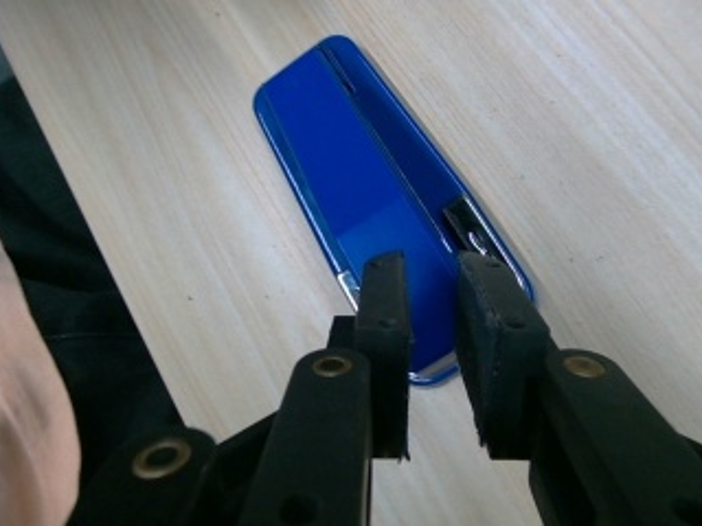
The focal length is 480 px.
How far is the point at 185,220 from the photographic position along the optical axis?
20.9 centimetres

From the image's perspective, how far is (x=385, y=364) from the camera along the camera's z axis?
76 mm

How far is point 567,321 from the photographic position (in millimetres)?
157

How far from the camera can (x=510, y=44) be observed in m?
0.175

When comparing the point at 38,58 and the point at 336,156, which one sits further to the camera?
the point at 38,58

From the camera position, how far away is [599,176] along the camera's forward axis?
15.9 cm

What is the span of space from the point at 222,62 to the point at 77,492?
20.6cm

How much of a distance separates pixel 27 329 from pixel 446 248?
19.4cm

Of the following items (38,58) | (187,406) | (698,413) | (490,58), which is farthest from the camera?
(38,58)

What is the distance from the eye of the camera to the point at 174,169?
214 mm

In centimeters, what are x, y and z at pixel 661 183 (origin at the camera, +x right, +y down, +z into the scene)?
(10.5, -2.7, 15.3)

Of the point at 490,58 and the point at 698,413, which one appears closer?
the point at 698,413

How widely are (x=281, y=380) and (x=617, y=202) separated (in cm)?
13.9

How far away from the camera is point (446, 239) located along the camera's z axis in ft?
0.521

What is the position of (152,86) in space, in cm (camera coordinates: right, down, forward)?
(-8.9, -8.0, 22.3)

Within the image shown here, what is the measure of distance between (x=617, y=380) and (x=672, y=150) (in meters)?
0.126

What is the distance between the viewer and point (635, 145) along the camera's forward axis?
0.157 metres

